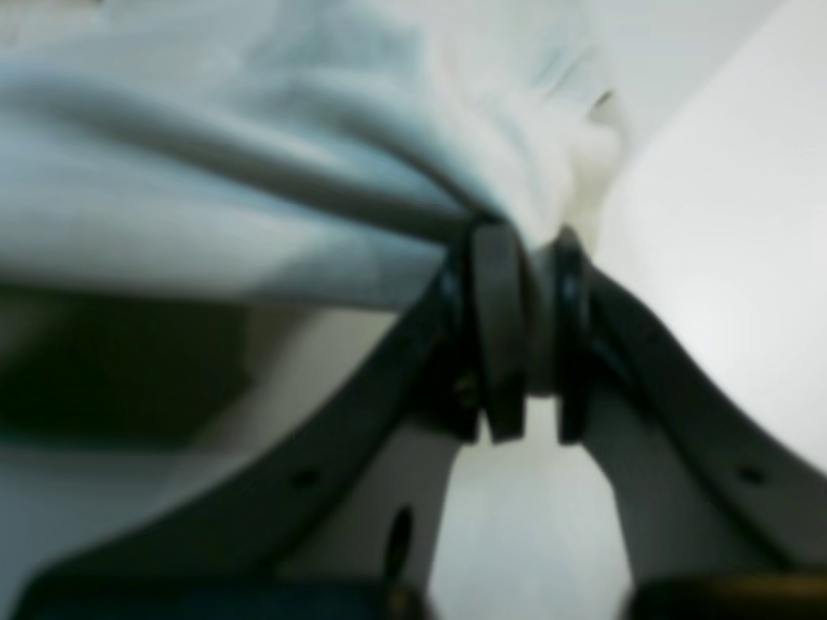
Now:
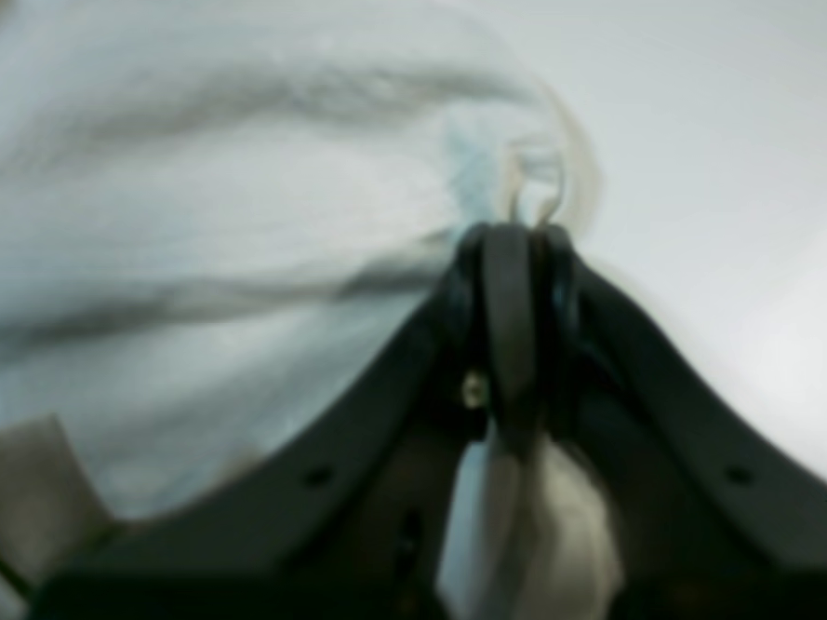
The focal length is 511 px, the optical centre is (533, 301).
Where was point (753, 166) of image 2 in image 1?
[664, 78]
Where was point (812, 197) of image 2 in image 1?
[689, 101]
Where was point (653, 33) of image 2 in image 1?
[629, 0]
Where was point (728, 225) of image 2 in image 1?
[647, 102]
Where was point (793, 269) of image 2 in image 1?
[674, 132]
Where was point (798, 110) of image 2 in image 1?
[691, 58]
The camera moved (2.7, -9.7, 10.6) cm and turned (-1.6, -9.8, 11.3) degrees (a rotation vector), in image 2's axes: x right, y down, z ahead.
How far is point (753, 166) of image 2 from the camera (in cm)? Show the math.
Match in image 1: (664, 78)
Lens distortion: small
Corrected for the turn = (664, 78) rotated by (1.6, 9.8, -11.3) degrees = (712, 16)
Shift in y = 16 - 166 = -150 px
Pixels from centre = 16 - 301 = -285 px
Depth = (focal length * move down - pixels from centre * move ahead) / shift = (511 * (-9.7) - (-285) * 10.6) / (-150) = (-4956.7 - (-3021)) / (-150) = -1935.7 / (-150) = 12.9 cm
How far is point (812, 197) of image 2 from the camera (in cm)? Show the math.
Match in image 1: (689, 101)
Lens distortion: small
Corrected for the turn = (689, 101) rotated by (1.6, 9.8, -11.3) degrees = (744, 33)
Shift in y = 33 - 197 = -164 px
Pixels from centre = 33 - 301 = -268 px
Depth = (focal length * move down - pixels from centre * move ahead) / shift = (511 * (-9.7) - (-268) * 10.6) / (-164) = (-4956.7 - (-2840.8)) / (-164) = -2115.9 / (-164) = 12.9 cm
